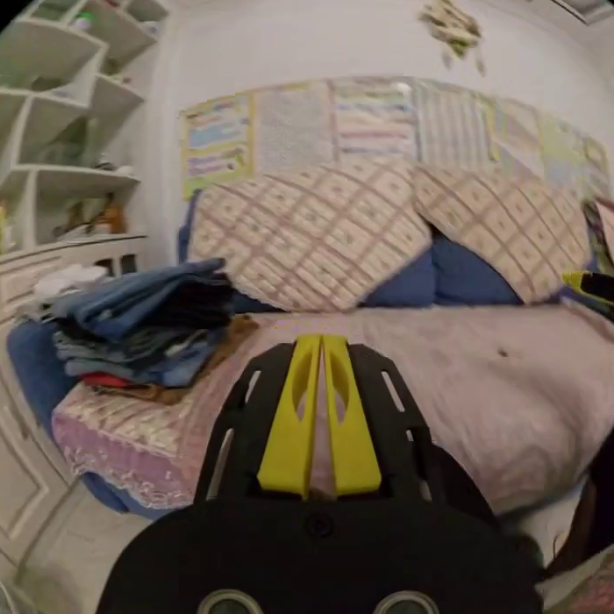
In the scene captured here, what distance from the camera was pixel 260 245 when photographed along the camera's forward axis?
64.54 inches

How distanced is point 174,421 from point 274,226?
4.366 ft

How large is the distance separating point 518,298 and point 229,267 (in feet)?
6.702

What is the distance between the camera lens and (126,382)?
732 mm

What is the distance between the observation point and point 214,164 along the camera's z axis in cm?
234.4

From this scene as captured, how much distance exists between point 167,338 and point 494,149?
3.095 m

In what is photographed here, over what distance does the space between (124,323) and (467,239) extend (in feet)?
6.190

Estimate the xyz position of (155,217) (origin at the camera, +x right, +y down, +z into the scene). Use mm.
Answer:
(-1688, -1028, 2403)

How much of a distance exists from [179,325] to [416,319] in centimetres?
120.7

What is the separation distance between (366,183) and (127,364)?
1691 millimetres

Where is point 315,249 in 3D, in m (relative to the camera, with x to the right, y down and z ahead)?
(0.052, -0.368, 1.562)

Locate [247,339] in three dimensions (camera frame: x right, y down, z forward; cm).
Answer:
(-30.9, 16.2, 125.7)

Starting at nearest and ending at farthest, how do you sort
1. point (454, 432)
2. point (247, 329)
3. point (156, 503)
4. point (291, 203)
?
1. point (454, 432)
2. point (156, 503)
3. point (247, 329)
4. point (291, 203)

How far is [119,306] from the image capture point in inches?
24.21

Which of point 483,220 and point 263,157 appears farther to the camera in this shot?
point 263,157

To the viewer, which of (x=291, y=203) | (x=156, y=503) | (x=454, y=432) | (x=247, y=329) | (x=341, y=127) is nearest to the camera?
(x=454, y=432)

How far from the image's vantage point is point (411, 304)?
5.061ft

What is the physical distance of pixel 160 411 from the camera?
2.462 ft

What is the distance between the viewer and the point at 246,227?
5.539ft

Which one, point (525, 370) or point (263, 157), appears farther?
point (263, 157)

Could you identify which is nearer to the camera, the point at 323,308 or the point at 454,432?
the point at 454,432

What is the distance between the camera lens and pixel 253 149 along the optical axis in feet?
7.367

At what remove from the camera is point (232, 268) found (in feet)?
5.388
